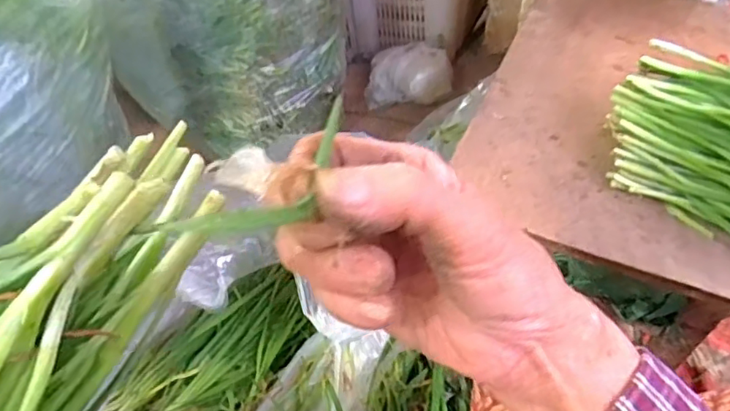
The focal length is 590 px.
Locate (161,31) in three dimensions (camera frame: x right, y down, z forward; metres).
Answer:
(-0.332, -0.283, 0.961)

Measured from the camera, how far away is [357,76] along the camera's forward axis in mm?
1391

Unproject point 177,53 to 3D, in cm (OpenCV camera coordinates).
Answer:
(-31.1, -25.3, 98.1)

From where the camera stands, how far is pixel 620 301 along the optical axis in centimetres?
66.5

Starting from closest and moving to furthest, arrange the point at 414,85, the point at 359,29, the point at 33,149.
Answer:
the point at 33,149 → the point at 414,85 → the point at 359,29

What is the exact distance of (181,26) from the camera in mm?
922

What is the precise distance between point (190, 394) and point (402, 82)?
0.75 metres

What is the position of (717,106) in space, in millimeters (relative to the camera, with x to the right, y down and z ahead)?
(302, -84, 501)

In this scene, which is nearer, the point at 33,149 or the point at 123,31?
the point at 33,149

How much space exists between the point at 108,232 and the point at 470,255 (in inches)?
4.83

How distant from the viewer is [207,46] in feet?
3.05

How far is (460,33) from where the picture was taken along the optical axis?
4.472 ft

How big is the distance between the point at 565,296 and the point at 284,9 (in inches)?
31.70

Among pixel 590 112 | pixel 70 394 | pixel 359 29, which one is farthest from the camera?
pixel 359 29

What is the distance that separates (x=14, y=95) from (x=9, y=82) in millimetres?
14

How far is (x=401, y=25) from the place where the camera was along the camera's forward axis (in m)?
1.30

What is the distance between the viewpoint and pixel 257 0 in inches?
34.34

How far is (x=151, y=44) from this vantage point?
39.92 inches

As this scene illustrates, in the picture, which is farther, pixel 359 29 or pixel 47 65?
pixel 359 29

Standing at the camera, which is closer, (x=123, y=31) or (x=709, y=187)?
(x=709, y=187)

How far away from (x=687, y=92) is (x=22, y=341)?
52.9cm

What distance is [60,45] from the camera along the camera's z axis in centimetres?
71.1

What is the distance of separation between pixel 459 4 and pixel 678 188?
875 mm
